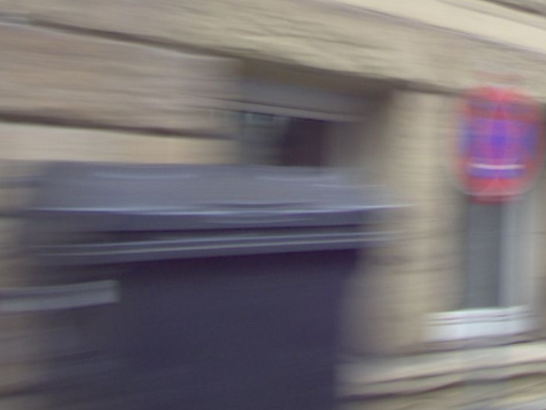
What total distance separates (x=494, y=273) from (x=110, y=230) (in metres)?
4.03

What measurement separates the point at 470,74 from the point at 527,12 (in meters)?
0.83

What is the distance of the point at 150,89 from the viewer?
380 centimetres

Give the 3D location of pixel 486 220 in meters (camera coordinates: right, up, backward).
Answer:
(1.61, -0.12, -6.01)

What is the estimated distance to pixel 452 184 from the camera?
4442 mm

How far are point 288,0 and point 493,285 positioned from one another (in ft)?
9.61

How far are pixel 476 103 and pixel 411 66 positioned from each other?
62 cm

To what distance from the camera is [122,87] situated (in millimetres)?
3772

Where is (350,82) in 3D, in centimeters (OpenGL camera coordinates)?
(45, 68, -471)

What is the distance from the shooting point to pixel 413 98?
15.0 ft

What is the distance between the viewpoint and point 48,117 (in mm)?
3651

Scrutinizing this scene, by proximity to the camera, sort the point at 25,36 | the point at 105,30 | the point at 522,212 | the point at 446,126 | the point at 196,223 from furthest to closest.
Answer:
the point at 522,212, the point at 446,126, the point at 105,30, the point at 25,36, the point at 196,223

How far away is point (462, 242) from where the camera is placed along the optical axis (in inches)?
231

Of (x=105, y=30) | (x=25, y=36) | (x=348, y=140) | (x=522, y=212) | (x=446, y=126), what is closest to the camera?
(x=25, y=36)

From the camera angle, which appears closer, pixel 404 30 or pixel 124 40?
pixel 124 40

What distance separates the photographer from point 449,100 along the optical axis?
174 inches

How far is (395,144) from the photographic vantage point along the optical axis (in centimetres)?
470

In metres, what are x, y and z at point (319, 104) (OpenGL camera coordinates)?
(0.29, 0.57, -4.87)

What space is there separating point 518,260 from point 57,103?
341 cm

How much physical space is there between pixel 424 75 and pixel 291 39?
0.84 m

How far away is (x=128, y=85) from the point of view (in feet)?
12.4

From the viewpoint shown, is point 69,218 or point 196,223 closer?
point 69,218
